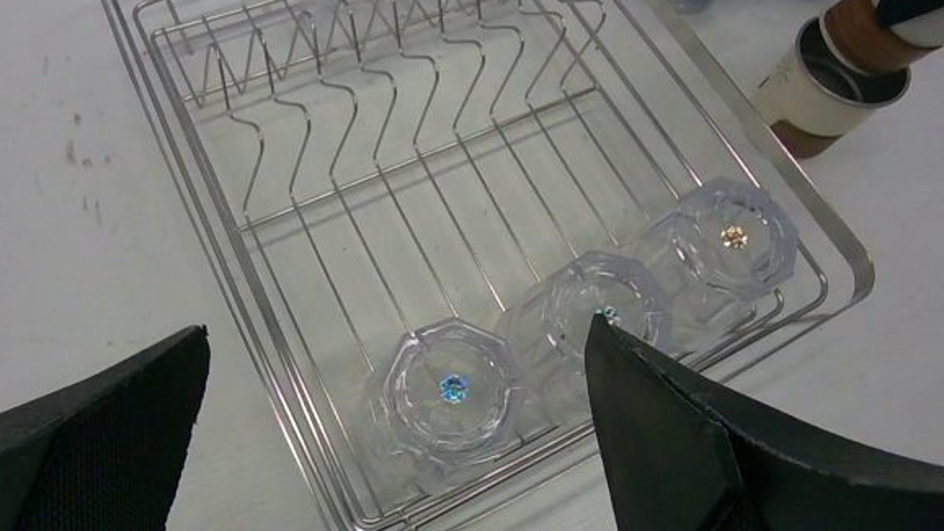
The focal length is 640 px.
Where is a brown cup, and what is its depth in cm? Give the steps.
Pixel: (869, 48)
Edge pixels: (833, 7), (906, 68)
Size in the image = sqrt((906 - 833)^2 + (68 - 7)^2) = 95 px
Physical size: about 5.8 cm
Depth = focal length * physical size / size in the image = 640 * 5.8 / 95 = 39.1 cm
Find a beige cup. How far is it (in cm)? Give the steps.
Pixel: (810, 100)
Edge pixels: (780, 60), (863, 121)
Size in the image = sqrt((863 - 780)^2 + (121 - 60)^2) = 103 px
Physical size: about 6.7 cm
Depth = focal length * physical size / size in the image = 640 * 6.7 / 103 = 41.6 cm
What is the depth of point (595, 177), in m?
0.464
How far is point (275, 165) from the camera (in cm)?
44.6
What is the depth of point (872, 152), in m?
0.495
